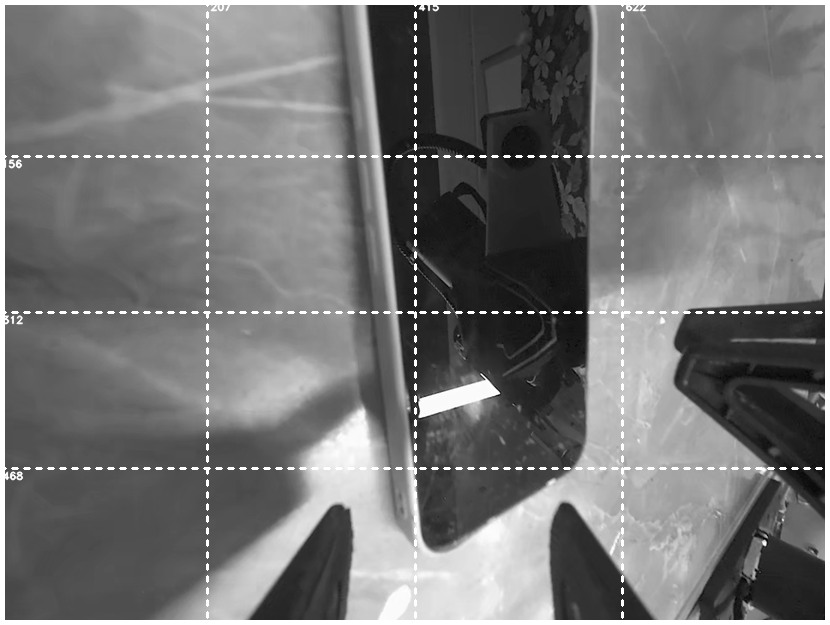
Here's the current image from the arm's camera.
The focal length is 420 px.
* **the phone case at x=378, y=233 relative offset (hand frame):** 2 centimetres to the left, then 5 centimetres up, then 3 centimetres forward
